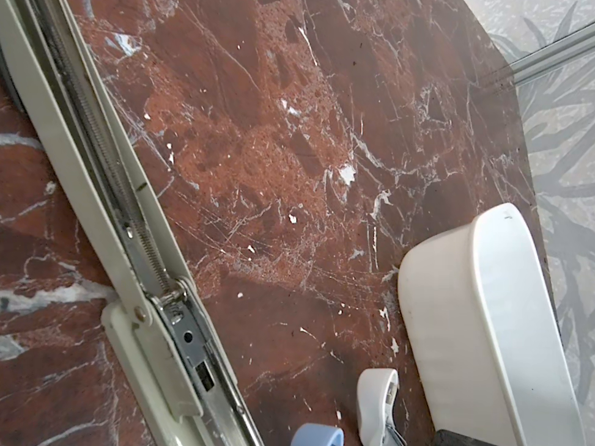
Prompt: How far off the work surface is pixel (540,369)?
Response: 1.8in.

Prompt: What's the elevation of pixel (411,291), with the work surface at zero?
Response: 0.6in.

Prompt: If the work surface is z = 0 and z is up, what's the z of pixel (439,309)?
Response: 1.4in.

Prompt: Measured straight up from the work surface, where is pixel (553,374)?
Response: 2.2in.

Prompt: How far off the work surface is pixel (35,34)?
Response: 1.0in.

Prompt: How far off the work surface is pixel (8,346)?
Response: 0.0in.

